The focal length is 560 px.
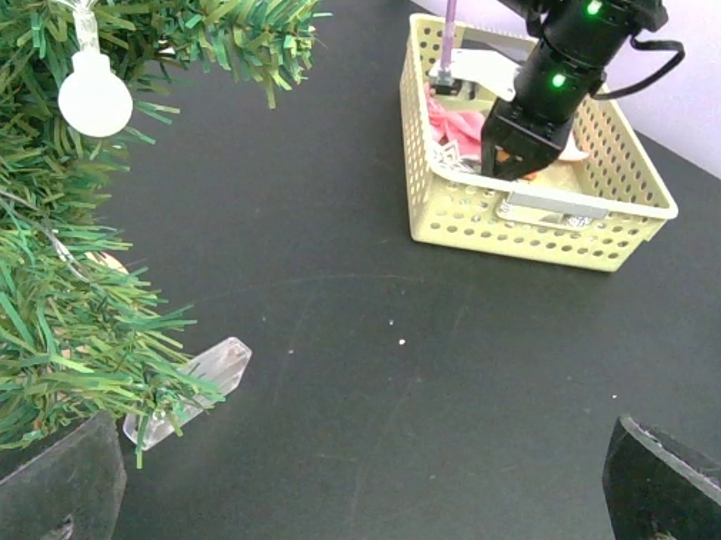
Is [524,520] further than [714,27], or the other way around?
[714,27]

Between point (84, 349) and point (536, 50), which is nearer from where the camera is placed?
point (84, 349)

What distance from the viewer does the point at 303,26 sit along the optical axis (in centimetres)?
15.4

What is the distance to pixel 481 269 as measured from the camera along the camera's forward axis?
0.468m

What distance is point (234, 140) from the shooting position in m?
0.515

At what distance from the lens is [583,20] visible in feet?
1.268

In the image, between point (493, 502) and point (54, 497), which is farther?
point (493, 502)

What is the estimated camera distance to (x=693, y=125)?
0.713 metres

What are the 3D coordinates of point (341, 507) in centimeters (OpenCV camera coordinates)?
(-1.0, 13.2, 31.3)

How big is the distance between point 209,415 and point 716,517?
30.3 cm

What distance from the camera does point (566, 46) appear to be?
40.3 centimetres

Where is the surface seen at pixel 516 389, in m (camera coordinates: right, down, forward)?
(0.109, 0.083, 0.392)

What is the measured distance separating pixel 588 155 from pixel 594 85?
157 mm

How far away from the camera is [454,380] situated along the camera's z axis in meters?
0.387

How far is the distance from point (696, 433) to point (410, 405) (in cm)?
21.3

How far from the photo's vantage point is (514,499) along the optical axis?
33.7 centimetres

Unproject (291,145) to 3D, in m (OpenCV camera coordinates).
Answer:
(-0.065, -0.119, 0.529)

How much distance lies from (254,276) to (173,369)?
0.244 metres

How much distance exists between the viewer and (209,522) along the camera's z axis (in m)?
0.293

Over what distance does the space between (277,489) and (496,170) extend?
34.0 centimetres

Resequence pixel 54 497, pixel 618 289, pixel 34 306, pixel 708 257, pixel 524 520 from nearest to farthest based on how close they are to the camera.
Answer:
pixel 54 497 < pixel 34 306 < pixel 524 520 < pixel 618 289 < pixel 708 257

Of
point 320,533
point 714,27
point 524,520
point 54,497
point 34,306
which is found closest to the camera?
point 54,497

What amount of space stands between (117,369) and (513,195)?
33.6 centimetres
